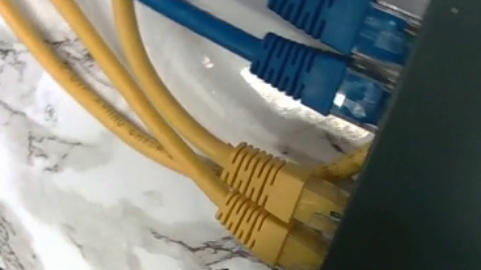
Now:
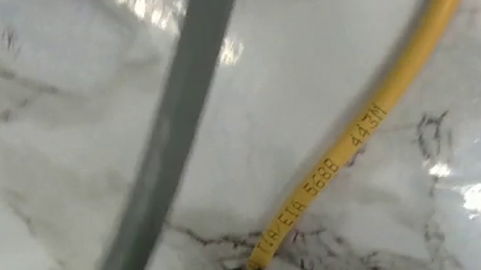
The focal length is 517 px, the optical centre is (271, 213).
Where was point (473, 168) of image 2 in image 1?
hidden
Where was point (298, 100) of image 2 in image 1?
[228, 120]
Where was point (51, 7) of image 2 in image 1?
[68, 85]
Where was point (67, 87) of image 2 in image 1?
[86, 140]
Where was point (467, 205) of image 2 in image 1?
hidden
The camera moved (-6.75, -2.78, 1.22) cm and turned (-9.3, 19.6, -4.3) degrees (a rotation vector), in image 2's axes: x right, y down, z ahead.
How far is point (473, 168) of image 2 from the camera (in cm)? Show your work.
In image 1: hidden, so can't triangulate
Depth ~ 12.7 cm
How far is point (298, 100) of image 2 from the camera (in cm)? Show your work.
In image 1: (228, 120)
Lens distortion: small
Corrected for the turn = (228, 120) rotated by (9.3, -19.6, 4.3) degrees = (42, 5)
Shift in x = 42 - 298 = -256 px
Pixels from centre = 42 - 271 = -229 px
Depth = (focal length * move right - pixels from centre * move ahead) / shift = (517 * (-6.75) - (-229) * 1.22) / (-256) = (-3489.75 - (-279.38)) / (-256) = -3210.37 / (-256) = 12.5 cm
